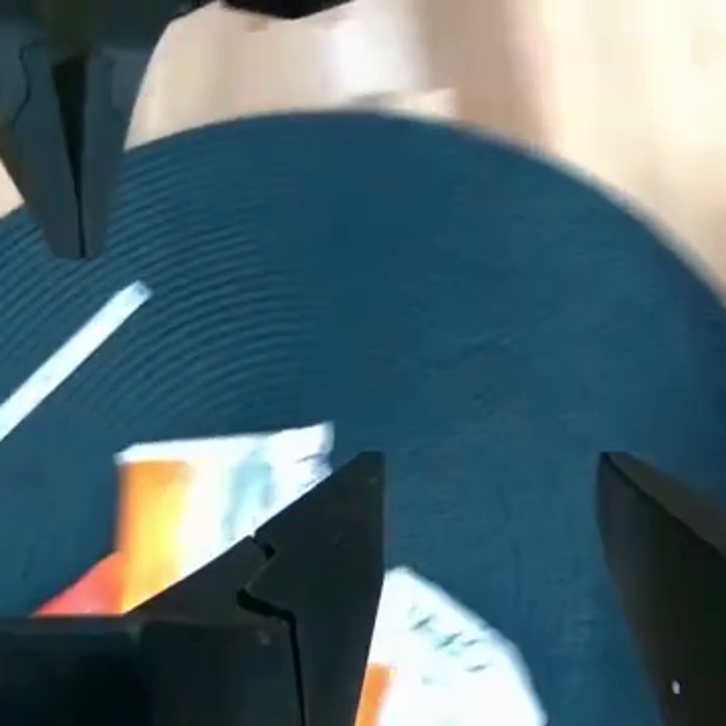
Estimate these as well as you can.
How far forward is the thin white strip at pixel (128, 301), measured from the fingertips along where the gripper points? 5.8 in
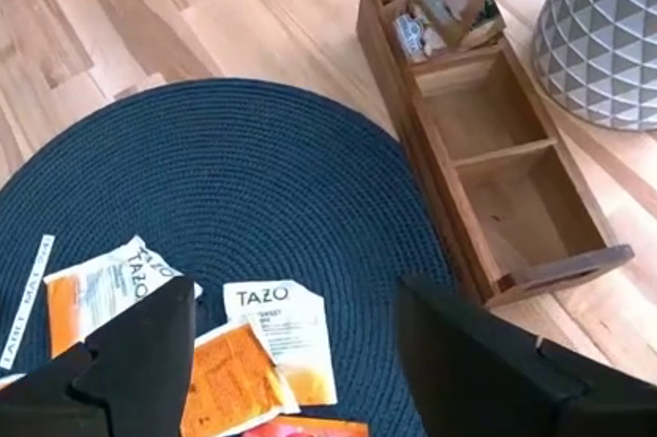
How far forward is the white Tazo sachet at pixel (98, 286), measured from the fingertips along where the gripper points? 8.3 in
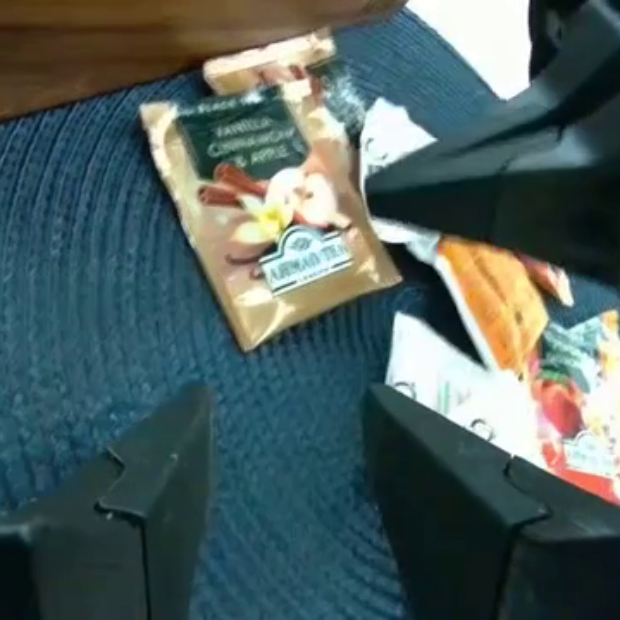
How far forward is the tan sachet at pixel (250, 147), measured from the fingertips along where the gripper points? 3.5 in
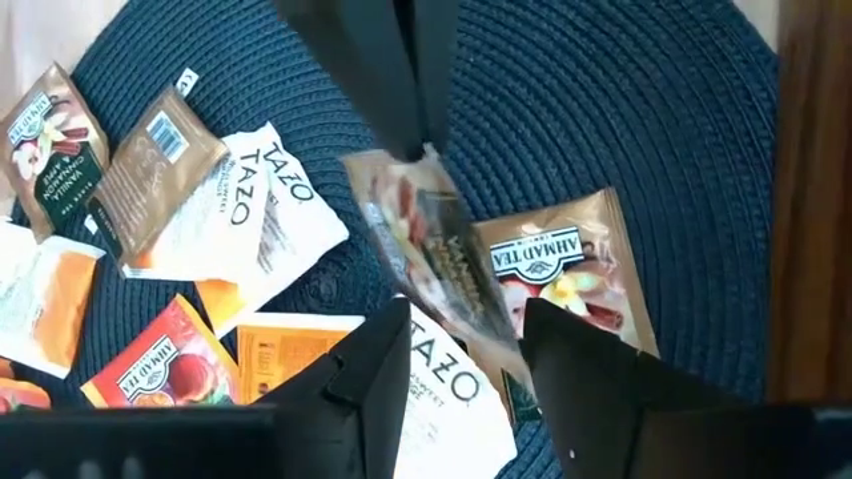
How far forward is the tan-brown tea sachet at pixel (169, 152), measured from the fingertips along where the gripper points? 4.2 in
